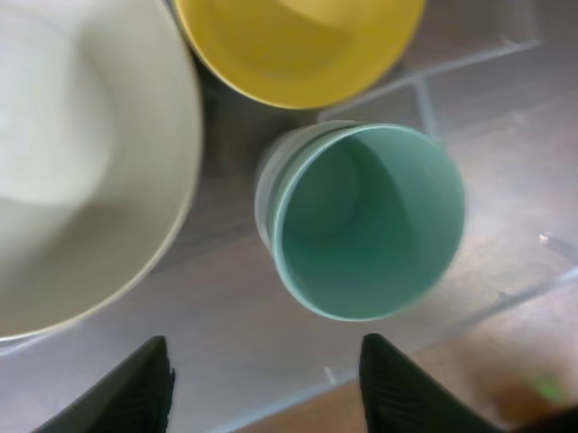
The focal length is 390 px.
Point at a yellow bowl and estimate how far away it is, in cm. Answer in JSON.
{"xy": [299, 52], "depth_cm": 22.1}
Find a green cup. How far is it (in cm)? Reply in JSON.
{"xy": [360, 221], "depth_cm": 22.3}
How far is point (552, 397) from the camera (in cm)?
37.9
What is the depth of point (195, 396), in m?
0.312
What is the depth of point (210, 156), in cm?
26.0
